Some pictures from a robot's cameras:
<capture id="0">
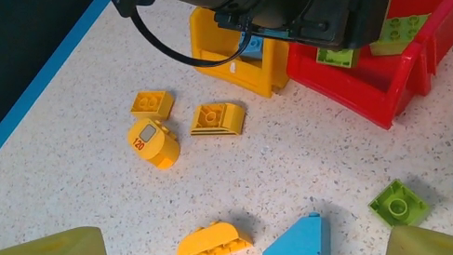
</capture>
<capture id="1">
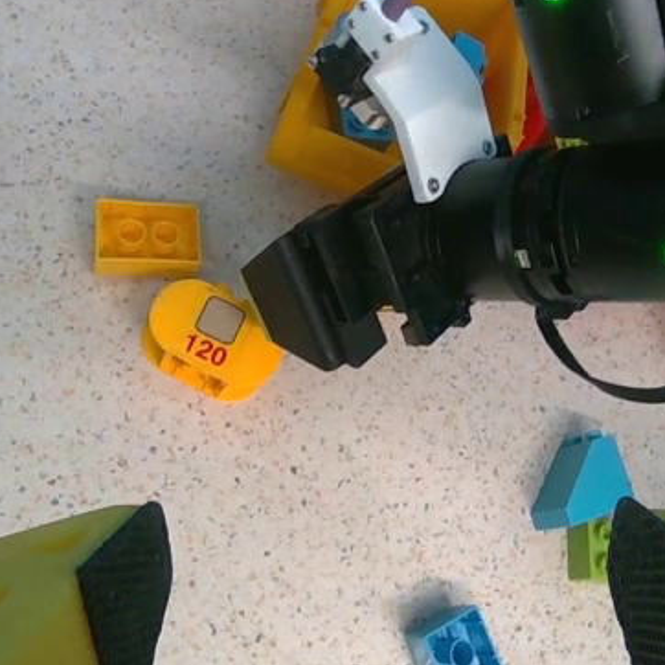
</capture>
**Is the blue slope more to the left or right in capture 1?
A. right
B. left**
A. right

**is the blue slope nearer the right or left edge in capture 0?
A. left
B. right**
B. right

